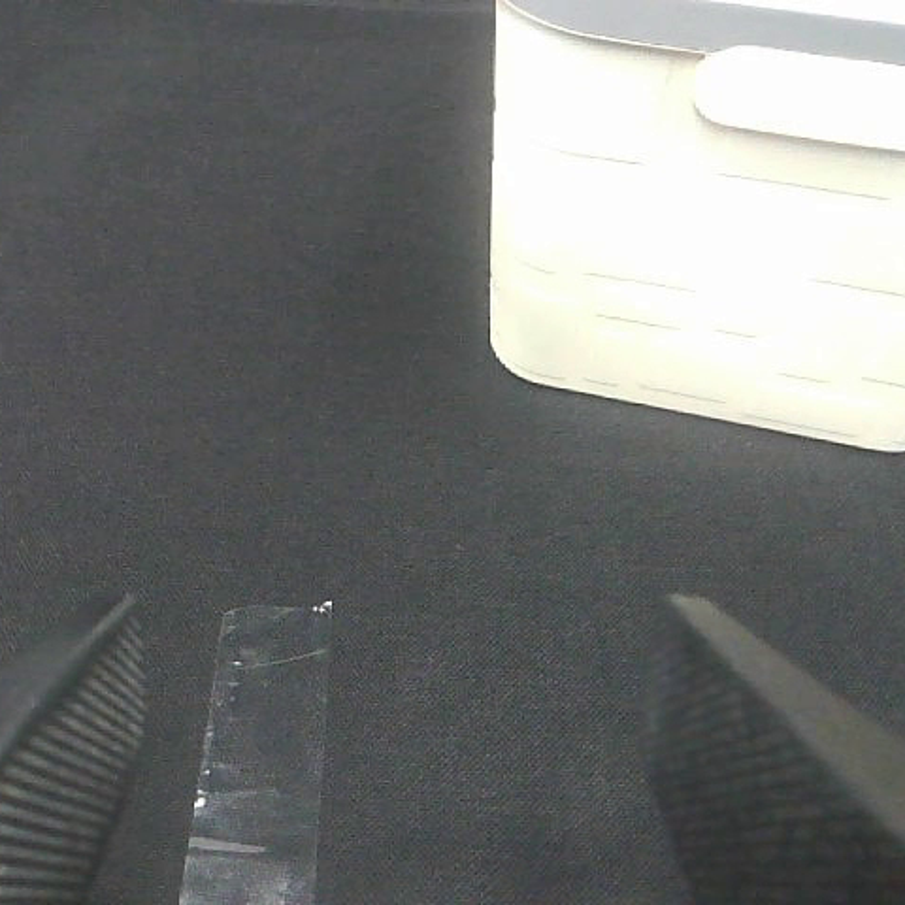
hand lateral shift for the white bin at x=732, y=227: Right: 128 millimetres
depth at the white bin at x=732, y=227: 344 millimetres
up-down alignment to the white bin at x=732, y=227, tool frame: Up: 15 millimetres
